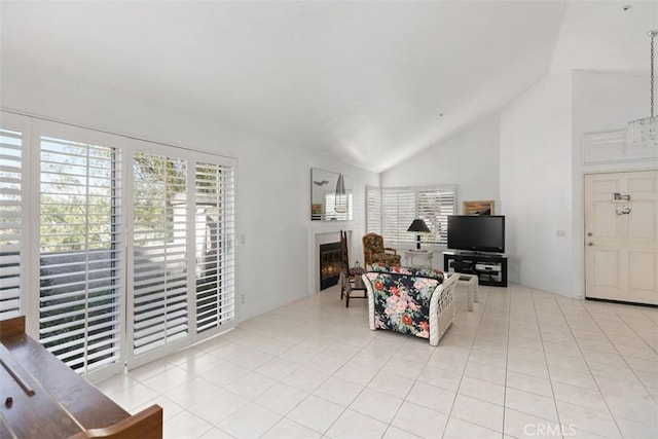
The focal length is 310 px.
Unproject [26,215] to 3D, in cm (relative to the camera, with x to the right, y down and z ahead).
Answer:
(-217, -3, 220)

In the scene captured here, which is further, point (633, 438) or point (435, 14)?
point (435, 14)

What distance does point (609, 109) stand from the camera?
4738 mm

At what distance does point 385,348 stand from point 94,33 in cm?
360

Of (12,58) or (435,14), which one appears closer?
(12,58)

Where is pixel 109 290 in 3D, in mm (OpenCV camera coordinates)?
(-1923, 621, 2680)

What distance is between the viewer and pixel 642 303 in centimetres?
460

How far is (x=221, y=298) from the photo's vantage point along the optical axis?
3725 millimetres

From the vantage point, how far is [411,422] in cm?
210

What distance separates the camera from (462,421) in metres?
2.10

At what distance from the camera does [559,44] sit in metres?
4.28

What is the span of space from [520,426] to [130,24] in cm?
372

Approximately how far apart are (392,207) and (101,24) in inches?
262

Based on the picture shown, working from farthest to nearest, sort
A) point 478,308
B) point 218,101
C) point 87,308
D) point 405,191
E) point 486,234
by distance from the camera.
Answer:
1. point 405,191
2. point 486,234
3. point 478,308
4. point 218,101
5. point 87,308

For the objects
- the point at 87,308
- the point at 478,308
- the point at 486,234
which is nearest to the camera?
the point at 87,308

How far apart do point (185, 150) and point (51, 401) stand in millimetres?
2802

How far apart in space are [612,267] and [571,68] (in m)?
3.24

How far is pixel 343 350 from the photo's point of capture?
321 cm

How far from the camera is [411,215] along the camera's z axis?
24.8 feet

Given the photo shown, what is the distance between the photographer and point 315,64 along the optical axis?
2.96 m

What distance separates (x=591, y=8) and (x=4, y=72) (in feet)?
17.8

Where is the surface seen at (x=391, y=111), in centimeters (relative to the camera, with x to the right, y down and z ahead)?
(93, -162, 459)

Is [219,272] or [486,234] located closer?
[219,272]
